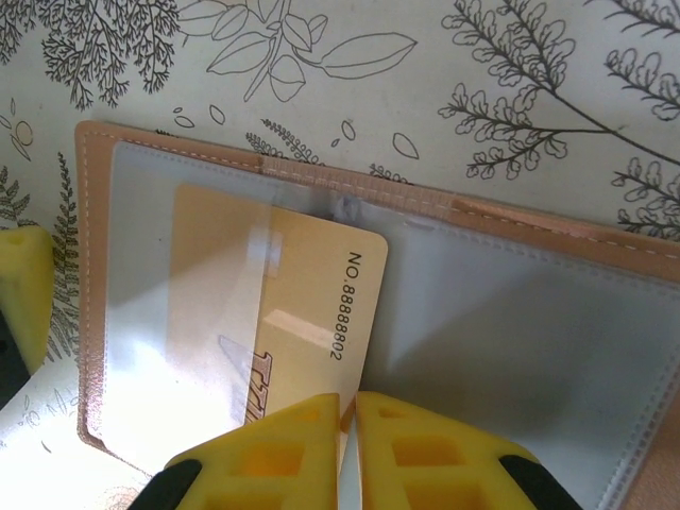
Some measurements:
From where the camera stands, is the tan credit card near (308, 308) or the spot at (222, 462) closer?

the spot at (222, 462)

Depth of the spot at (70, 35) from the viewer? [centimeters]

Estimated at 11.3 centimeters.

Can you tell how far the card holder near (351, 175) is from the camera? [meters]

0.092 meters, roughly.

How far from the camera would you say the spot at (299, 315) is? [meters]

0.100 meters, roughly.

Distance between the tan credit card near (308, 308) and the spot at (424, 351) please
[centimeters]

The distance is about 2.8 centimeters.

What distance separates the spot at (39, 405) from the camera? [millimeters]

Depth: 152 millimeters.

